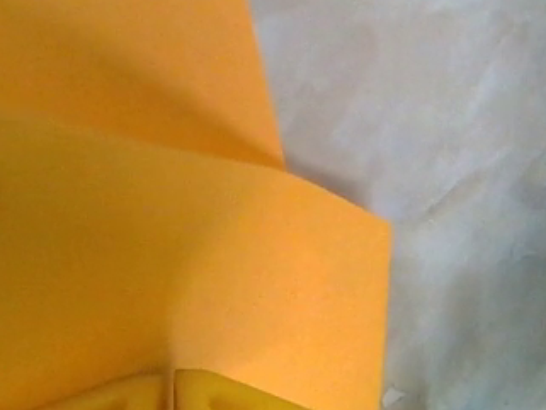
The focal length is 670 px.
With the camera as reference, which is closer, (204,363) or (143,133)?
(143,133)

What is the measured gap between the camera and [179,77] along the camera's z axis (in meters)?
0.075

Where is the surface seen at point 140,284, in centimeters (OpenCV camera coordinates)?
(-1.6, 1.0, 8.1)

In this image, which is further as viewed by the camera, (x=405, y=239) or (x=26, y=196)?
(x=405, y=239)

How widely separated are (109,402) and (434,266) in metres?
0.085

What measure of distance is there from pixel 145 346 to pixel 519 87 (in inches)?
3.86

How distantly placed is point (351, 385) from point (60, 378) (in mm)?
69

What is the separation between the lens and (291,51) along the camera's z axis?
0.292 feet

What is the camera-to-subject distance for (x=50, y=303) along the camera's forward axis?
0.071 m

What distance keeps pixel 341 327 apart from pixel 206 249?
0.041 metres

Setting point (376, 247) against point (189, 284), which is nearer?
point (189, 284)

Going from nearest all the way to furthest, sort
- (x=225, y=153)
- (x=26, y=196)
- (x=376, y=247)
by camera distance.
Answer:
(x=26, y=196)
(x=225, y=153)
(x=376, y=247)

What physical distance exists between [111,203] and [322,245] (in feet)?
0.139

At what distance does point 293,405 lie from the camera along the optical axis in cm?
8.1

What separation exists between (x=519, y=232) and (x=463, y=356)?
0.109 ft

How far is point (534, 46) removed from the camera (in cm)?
14.3

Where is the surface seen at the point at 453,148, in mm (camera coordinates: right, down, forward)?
(33, -11, 133)

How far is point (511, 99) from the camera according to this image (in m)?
0.143

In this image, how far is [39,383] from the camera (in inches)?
2.96

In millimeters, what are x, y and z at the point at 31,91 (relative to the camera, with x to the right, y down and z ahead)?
(-23, -11, 61)

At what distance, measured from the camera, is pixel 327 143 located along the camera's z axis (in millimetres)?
102

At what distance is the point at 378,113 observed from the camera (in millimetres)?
109

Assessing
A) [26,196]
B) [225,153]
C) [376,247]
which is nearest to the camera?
[26,196]
